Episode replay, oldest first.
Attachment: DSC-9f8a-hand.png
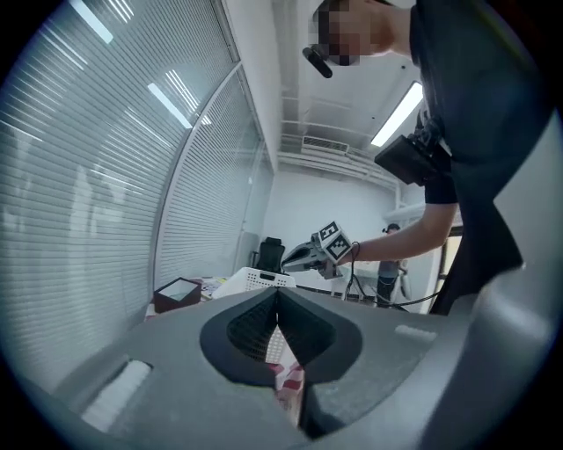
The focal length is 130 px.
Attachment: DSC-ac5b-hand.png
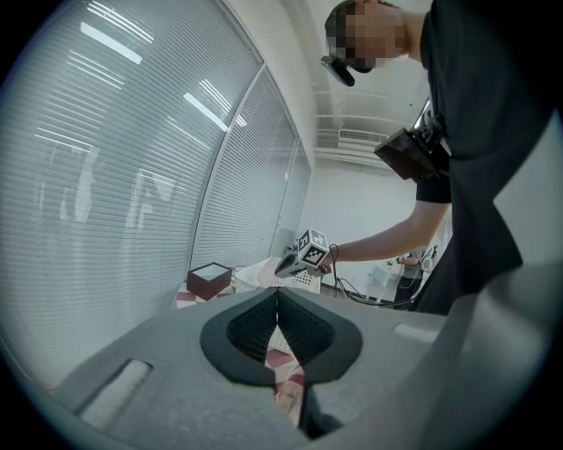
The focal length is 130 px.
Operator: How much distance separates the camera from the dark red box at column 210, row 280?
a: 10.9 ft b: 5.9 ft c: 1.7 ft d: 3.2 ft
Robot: c
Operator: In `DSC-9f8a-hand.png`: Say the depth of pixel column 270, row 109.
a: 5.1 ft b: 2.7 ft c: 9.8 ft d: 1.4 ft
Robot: a
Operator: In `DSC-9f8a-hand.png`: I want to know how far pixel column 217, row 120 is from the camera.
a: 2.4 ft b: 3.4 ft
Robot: a
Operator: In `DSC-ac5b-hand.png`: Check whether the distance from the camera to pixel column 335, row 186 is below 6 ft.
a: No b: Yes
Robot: a
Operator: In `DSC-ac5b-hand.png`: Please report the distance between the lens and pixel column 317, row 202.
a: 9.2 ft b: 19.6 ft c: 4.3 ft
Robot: a
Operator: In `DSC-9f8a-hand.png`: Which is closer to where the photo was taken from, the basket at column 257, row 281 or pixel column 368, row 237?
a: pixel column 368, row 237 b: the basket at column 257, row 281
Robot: b
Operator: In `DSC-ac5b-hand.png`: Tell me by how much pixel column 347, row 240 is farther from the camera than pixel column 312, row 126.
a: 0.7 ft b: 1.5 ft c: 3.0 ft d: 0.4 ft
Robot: b
